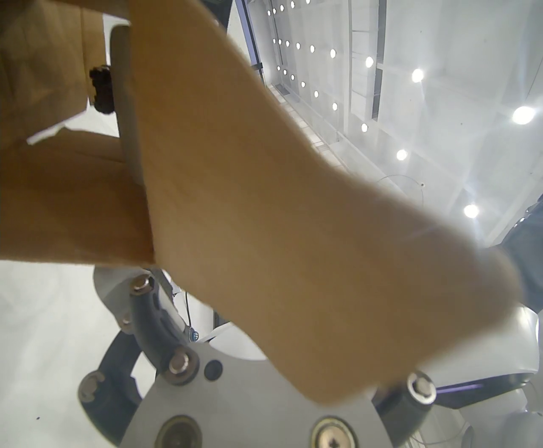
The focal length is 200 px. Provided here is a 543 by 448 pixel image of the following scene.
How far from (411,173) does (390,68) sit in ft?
6.765

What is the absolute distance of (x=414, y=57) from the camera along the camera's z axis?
312.6cm

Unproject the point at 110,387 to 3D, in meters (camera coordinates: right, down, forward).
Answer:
(-0.049, 0.052, 0.061)

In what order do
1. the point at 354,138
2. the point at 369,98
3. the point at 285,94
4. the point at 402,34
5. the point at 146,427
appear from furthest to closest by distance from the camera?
the point at 285,94, the point at 354,138, the point at 369,98, the point at 402,34, the point at 146,427

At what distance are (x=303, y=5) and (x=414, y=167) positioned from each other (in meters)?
4.838

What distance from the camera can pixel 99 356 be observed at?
0.759 ft

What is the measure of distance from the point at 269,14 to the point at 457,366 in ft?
25.722

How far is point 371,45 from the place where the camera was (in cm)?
376.0

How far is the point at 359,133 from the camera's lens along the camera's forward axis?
16.629 ft

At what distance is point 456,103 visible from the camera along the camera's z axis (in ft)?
9.180

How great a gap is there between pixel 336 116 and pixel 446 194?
3484 millimetres

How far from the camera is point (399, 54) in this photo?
334.7cm

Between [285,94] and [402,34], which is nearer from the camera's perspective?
[402,34]

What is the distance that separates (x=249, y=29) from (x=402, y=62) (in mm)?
3029

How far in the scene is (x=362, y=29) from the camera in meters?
3.727

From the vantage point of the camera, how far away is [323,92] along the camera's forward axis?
5469 millimetres

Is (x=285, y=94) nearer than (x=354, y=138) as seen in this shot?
No

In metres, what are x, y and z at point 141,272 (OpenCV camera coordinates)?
(-0.048, 0.018, 0.081)

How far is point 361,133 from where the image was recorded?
16.486ft

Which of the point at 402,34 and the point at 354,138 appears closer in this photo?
the point at 402,34

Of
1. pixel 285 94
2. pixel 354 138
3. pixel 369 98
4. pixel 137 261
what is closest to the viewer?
pixel 137 261

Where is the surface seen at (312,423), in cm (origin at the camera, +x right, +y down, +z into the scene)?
(1.3, 4.8, 4.7)

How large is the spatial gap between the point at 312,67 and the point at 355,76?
5.241 ft
